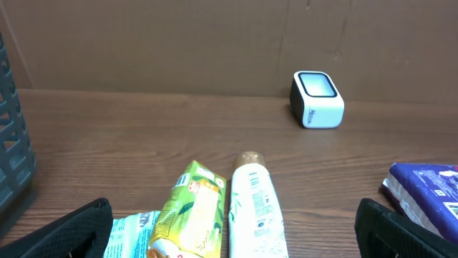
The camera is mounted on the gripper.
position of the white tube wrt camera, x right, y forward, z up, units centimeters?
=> (2.7, 23.7, -10.2)
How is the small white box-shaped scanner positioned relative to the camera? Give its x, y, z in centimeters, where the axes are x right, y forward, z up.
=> (17.8, 47.9, 6.3)
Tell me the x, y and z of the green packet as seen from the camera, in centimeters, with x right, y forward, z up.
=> (-4.1, 22.2, -10.2)
